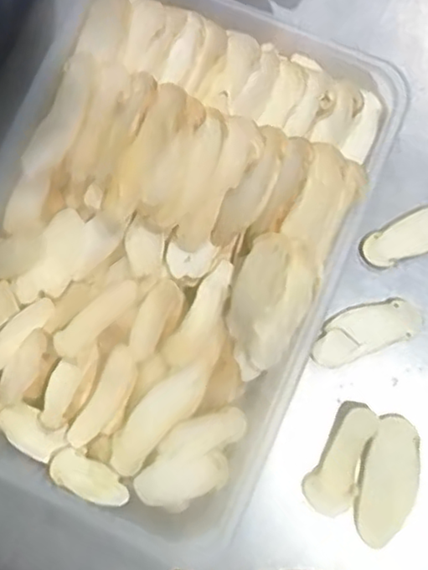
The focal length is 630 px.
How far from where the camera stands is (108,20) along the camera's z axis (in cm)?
26.9

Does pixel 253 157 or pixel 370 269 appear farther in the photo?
pixel 370 269

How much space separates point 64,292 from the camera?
0.927 feet

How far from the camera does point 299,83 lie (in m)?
0.273

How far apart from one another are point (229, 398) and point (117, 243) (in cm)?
8.4

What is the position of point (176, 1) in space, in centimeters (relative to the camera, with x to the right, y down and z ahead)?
(-1.7, -13.0, 27.5)

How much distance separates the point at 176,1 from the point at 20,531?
0.248 m

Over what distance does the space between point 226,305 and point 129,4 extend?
0.143 meters

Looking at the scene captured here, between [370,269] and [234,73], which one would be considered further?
[370,269]

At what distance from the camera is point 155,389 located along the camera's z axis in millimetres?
282

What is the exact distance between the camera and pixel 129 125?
10.54 inches

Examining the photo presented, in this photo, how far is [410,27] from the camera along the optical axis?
301 millimetres

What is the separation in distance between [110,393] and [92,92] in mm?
133

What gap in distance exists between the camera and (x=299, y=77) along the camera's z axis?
0.273 m

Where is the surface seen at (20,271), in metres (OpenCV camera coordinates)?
(-0.087, -0.006, 0.279)

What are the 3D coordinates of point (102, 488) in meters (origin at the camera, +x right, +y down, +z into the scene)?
(-0.048, 0.086, 0.277)

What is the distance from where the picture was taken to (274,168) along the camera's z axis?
0.877ft

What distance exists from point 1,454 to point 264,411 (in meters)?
0.116

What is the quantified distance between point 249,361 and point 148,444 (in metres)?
0.056

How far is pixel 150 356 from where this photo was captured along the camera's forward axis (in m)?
0.283
